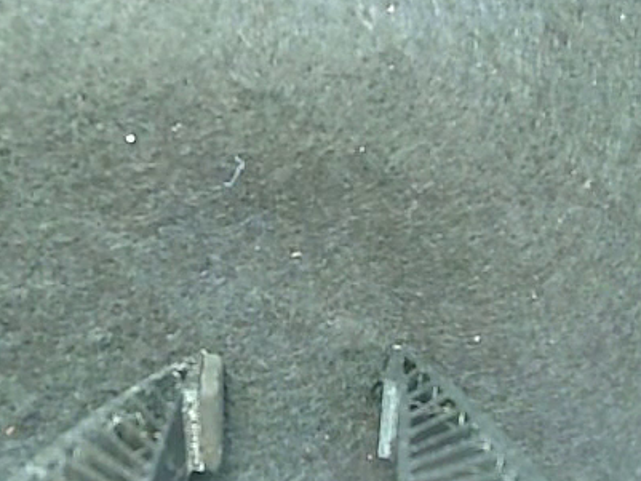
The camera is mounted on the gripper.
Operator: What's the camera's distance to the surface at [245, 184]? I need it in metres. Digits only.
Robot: 0.136
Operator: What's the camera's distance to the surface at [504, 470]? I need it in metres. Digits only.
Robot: 0.102
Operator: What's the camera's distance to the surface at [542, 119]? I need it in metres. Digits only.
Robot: 0.145
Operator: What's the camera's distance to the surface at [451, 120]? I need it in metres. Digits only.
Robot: 0.140
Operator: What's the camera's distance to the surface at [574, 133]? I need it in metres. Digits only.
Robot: 0.147
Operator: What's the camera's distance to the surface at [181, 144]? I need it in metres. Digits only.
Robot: 0.133
